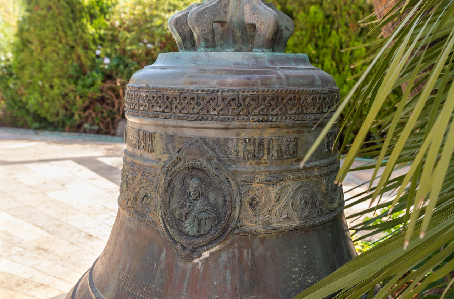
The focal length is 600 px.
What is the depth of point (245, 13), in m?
1.319
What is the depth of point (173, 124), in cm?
129.5
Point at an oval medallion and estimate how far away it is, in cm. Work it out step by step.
Pixel: (197, 200)
Opposite edges: (197, 138), (197, 257)
Size in pixels = 257 - 138 = 119 px
True size ≈ 25.5 cm
Depth = focal length · true size / size in pixels = 600 · 25.5 / 119 = 128.6 cm
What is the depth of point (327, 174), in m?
1.376
